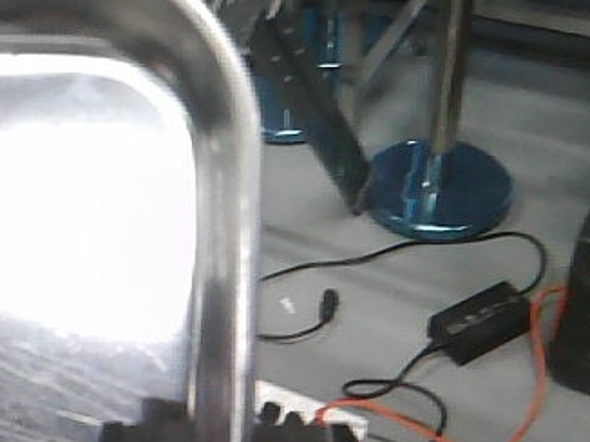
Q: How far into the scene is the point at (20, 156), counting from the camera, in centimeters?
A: 17.7 centimeters
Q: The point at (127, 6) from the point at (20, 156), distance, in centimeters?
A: 3.9 centimeters
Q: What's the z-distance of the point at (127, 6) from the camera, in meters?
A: 0.161 meters
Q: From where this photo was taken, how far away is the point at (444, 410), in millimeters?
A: 1402 millimeters
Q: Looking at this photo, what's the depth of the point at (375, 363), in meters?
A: 1.458 meters
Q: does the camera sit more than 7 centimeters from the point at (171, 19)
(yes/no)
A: yes
